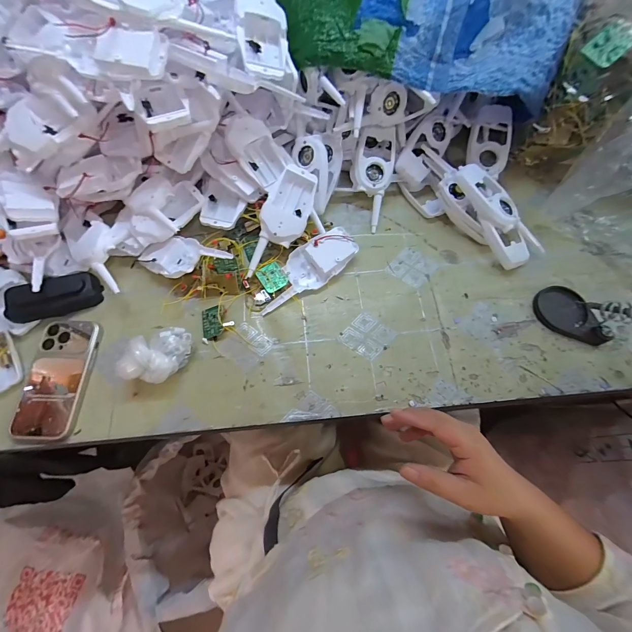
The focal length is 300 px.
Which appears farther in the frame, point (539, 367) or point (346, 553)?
point (539, 367)

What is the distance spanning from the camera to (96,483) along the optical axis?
33.79 inches

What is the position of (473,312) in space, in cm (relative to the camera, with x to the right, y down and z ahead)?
(21.8, -0.5, 41.2)

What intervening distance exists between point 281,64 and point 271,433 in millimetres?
523

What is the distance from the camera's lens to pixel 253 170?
16.65 inches

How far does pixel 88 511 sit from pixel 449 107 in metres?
1.258

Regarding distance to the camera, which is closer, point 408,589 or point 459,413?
point 408,589

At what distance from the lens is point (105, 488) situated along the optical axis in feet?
2.848

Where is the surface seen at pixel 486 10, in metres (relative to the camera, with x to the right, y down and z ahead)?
(0.206, -0.369, 0.360)

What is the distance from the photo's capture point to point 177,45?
1.064ft

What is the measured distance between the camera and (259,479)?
1.459ft

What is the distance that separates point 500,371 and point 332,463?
0.283 meters

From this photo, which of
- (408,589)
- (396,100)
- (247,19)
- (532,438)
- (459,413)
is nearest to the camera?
(408,589)

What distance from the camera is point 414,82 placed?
38.5 cm

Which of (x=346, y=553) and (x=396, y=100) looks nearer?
(x=346, y=553)

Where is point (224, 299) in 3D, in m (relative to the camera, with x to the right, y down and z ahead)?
(-0.130, -0.024, 0.425)

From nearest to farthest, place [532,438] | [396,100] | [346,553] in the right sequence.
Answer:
1. [346,553]
2. [396,100]
3. [532,438]

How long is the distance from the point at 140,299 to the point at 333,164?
0.348m

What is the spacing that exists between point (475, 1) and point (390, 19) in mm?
102

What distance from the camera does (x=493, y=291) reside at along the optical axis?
0.422 m

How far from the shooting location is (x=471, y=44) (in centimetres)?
37.3

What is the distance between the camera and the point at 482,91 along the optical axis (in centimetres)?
37.7

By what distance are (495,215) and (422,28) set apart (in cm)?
24.9
